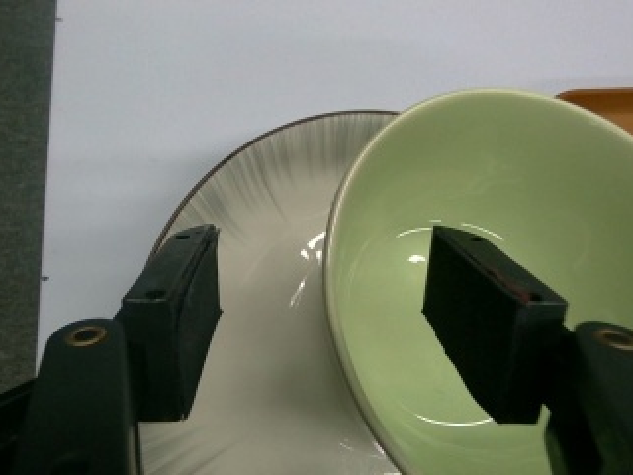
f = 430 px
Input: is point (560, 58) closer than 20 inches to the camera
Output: yep
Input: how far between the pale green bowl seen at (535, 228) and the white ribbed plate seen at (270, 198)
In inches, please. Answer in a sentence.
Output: distance from the pale green bowl seen at (535, 228) to the white ribbed plate seen at (270, 198) is roughly 4.0 inches
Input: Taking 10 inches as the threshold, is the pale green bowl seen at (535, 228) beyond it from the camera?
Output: nope
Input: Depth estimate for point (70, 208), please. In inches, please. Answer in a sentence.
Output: Looking through the camera, point (70, 208) is about 6.6 inches away.
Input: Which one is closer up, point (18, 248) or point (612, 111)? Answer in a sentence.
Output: When point (18, 248) and point (612, 111) are compared by distance to the camera, the closer is point (612, 111).
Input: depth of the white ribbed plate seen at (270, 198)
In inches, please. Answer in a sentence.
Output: Along the camera's viewing axis, the white ribbed plate seen at (270, 198) is 6.8 inches out.
